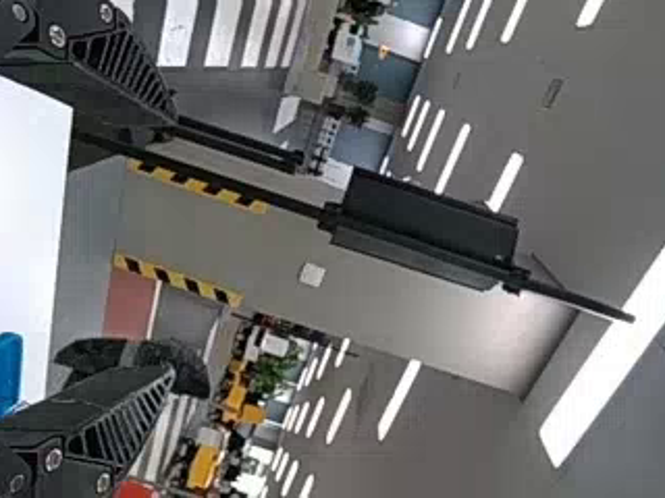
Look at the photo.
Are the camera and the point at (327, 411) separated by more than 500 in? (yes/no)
no
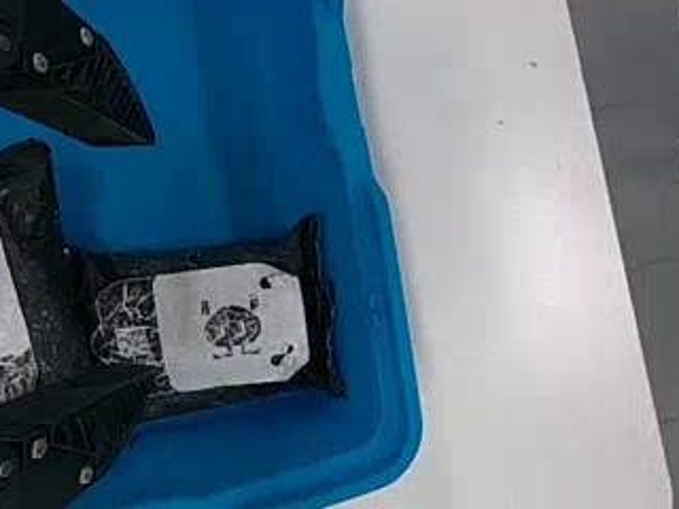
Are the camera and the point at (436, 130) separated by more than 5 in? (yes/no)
yes
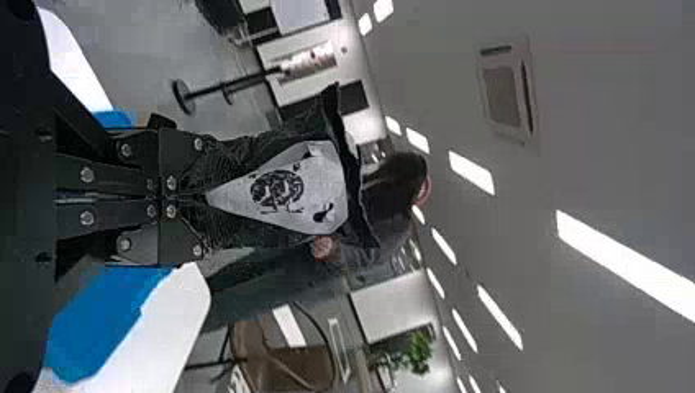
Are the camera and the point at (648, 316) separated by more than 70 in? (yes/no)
yes
